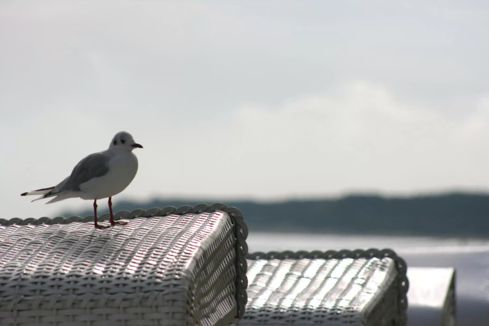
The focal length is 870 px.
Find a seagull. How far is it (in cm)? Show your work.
Location: (98, 176)
Edges: (32, 201), (142, 147)
Span in pixels = √((142 - 32)² + (201 - 147)²) = 123 px
Actual span ≈ 32.5 cm
Depth = focal length · actual span / span in pixels = 870 · 32.5 / 123 = 229.9 cm
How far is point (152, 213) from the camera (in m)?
2.496
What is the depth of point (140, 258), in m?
2.065
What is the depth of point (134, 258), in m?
2.063
